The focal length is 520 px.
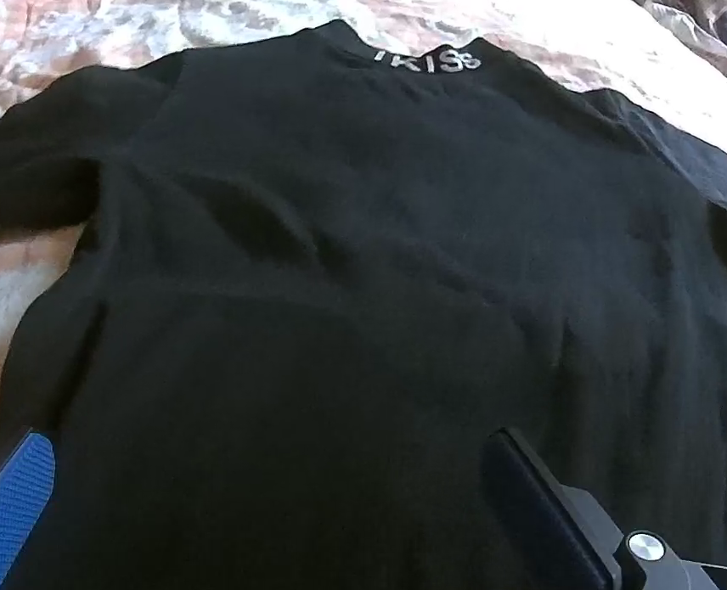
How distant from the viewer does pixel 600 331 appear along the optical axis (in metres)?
0.235

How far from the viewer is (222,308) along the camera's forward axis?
21.1cm

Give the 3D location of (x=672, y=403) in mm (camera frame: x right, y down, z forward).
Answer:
(151, 50, 217)

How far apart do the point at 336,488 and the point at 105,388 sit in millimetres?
94

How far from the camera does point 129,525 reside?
0.509 feet

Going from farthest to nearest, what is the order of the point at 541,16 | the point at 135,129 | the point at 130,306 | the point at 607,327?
the point at 541,16, the point at 135,129, the point at 607,327, the point at 130,306

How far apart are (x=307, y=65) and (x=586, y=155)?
0.207m

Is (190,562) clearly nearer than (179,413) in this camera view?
Yes

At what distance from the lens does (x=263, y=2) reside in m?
0.462

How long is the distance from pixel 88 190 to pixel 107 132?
5.1 cm

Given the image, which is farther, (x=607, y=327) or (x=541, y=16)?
(x=541, y=16)

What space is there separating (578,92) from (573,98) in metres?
0.029

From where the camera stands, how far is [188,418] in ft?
0.590

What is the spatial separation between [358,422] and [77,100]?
27.4cm

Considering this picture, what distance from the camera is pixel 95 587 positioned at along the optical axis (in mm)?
143

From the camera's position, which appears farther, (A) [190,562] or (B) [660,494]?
(B) [660,494]

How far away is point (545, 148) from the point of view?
13.10 inches

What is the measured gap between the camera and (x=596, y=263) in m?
0.266

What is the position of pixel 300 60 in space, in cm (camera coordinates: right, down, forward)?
(-4.1, -17.0, 35.2)

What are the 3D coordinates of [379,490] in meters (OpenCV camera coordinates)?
(0.008, 0.070, 0.180)

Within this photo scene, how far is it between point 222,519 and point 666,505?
0.611 ft

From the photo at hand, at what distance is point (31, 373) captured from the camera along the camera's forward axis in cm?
17.3

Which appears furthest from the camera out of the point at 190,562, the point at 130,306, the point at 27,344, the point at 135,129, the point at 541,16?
the point at 541,16
